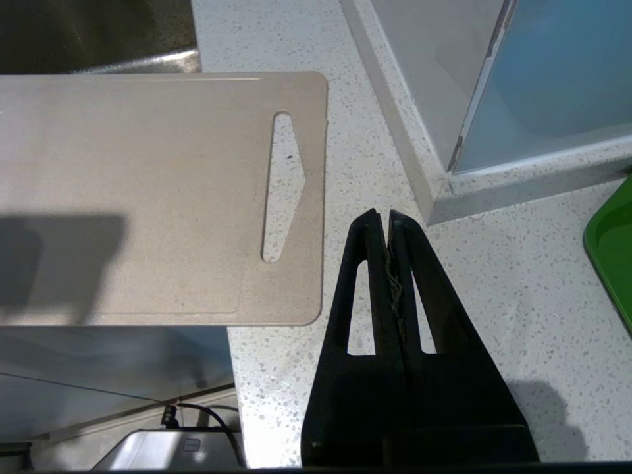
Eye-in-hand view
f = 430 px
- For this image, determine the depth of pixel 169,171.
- I'd estimate 38.3 centimeters.
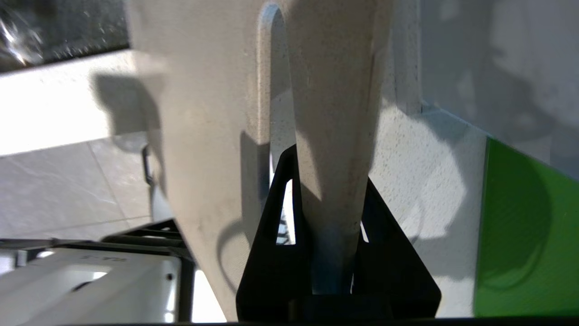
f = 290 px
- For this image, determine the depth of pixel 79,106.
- I'd estimate 35.5 centimeters.
